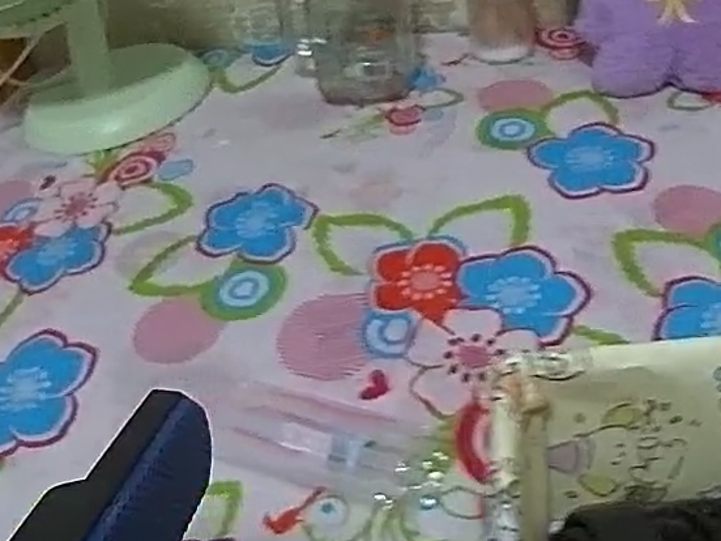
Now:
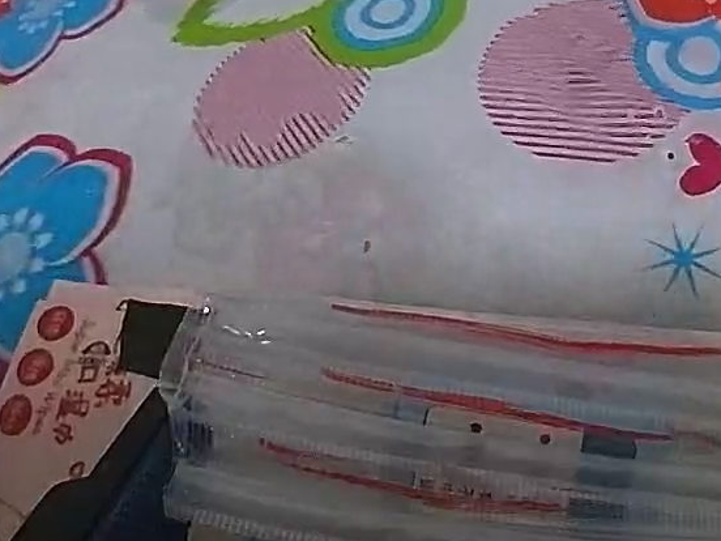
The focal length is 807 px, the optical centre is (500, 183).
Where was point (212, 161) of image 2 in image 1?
[138, 358]
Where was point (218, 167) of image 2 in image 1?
[141, 361]
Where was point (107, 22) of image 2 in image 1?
[92, 269]
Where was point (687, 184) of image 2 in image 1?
[363, 395]
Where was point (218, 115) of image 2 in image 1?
[145, 335]
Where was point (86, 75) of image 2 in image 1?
[77, 299]
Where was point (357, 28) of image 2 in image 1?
[225, 297]
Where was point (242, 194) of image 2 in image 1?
[151, 376]
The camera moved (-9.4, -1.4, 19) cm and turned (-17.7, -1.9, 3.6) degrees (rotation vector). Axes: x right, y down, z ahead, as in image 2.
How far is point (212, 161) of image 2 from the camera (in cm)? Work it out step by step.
In image 1: (138, 358)
Lens distortion: too large to triangulate
Estimated depth ≈ 21.3 cm
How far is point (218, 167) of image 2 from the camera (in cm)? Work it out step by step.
In image 1: (141, 361)
Lens distortion: too large to triangulate
Estimated depth ≈ 21.1 cm
